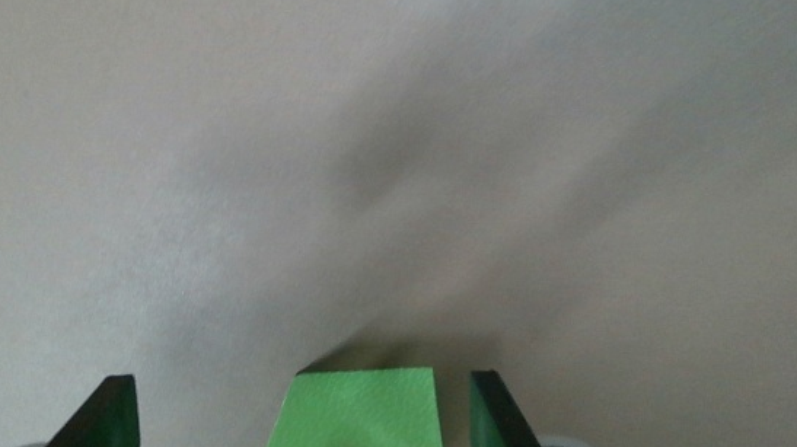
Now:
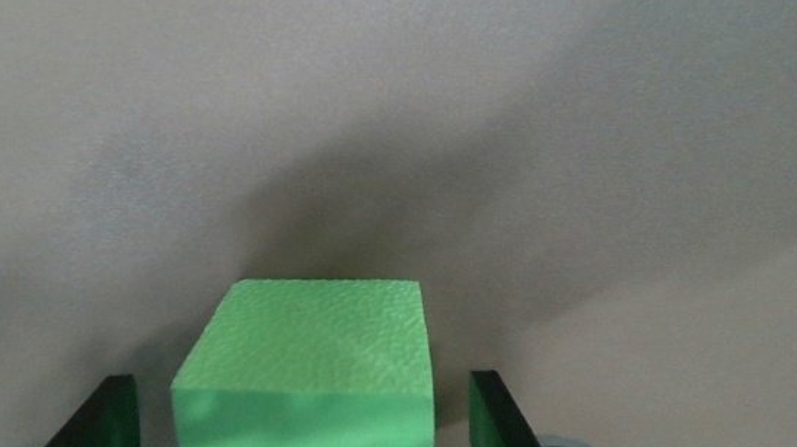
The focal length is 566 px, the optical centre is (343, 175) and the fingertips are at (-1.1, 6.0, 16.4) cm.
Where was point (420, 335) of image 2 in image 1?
[430, 420]
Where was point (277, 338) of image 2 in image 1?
[327, 428]
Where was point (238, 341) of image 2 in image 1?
[299, 432]
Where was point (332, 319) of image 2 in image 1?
[366, 409]
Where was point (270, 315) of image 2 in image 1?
[321, 407]
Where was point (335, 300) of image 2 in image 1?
[369, 391]
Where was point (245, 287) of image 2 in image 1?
[301, 381]
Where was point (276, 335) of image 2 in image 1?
[326, 426]
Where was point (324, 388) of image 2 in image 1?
out of view
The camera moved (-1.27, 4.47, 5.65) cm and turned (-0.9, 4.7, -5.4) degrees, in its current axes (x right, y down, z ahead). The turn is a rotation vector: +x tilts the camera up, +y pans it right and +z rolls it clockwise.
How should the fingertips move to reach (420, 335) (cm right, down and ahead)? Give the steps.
Same point in image 1: (430, 420)
Lens distortion: small
Without the rotation = (430, 420) rotated by (0.9, -4.7, 5.4) degrees = (360, 413)
Parallax in y = 413 - 335 = 78 px
Pixels from centre = 413 - 175 = 238 px
Depth = (focal length · move down - pixels from centre · move ahead) / parallax = (566 · 4.47 - 238 · 5.65) / 78 = (2530.02 - 1344.7) / 78 = 1185.32 / 78 = 15.2 cm
Right of the camera = (x - centre x) · depth / focal length = (420 - 343) · 15.2 / 566 = 2.1 cm
Down from the camera = (y - centre y) · depth / focal length = (335 - 175) · 15.2 / 566 = 4.3 cm
From the fingertips = (right, down, depth) - fingertips = (2.1, 4.3, 15.2) - (-1.1, 6.0, 16.4) = (3.2, -1.7, -1.2) cm
Is that point where the fingertips would close? maybe
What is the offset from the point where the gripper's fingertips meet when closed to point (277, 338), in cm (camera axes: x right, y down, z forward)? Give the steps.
Same point in image 1: (327, 428)
Lens distortion: small
Without the rotation = (327, 428) rotated by (0.9, -4.7, 5.4) degrees = (257, 414)
Parallax in y = 414 - 338 = 76 px
Pixels from centre = 414 - 175 = 239 px
Depth = (focal length · move down - pixels from centre · move ahead) / parallax = (566 · 4.47 - 239 · 5.65) / 76 = (2530.02 - 1350.35) / 76 = 1179.67 / 76 = 15.5 cm
Right of the camera = (x - centre x) · depth / focal length = (277 - 343) · 15.5 / 566 = -1.8 cm
Down from the camera = (y - centre y) · depth / focal length = (338 - 175) · 15.5 / 566 = 4.5 cm
From the fingertips = (right, down, depth) - fingertips = (-1.8, 4.5, 15.5) - (-1.1, 6.0, 16.4) = (-0.7, -1.5, -0.9) cm
Is that point where the fingertips would close? maybe
